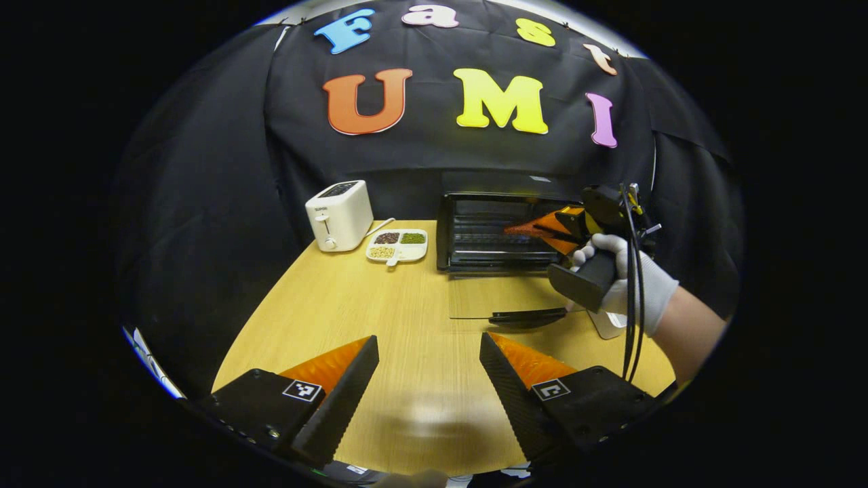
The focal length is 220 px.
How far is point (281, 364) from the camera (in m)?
0.239
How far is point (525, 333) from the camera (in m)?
0.312
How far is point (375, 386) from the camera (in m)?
0.235
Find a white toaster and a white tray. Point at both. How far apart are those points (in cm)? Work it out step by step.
White toaster: pixel (339, 207), depth ≈ 45.6 cm
White tray: pixel (408, 251), depth ≈ 50.8 cm
Offset in the image plane ≈ 19.4 cm
Depth offset = 50.8 - 45.6 = 5.2 cm
Total distance = sqrt(offset in the image plane^2 + depth offset^2) = sqrt(19.4^2 + 5.2^2) = 20.1 cm
